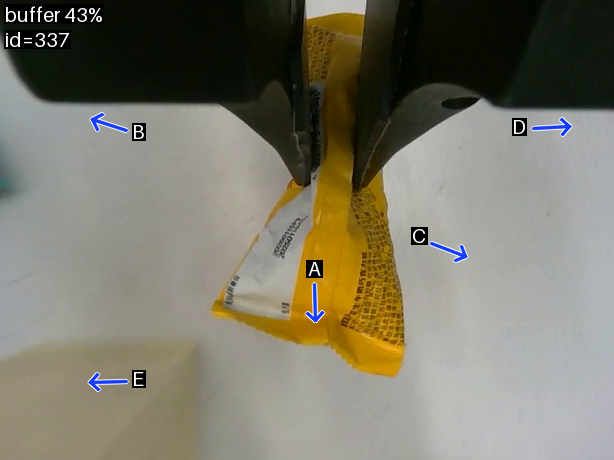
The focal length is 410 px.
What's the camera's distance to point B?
roughly 0.273 m

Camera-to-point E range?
roughly 0.264 m

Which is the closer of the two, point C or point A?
point A

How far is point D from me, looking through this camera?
roughly 0.288 m

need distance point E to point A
roughly 0.213 m

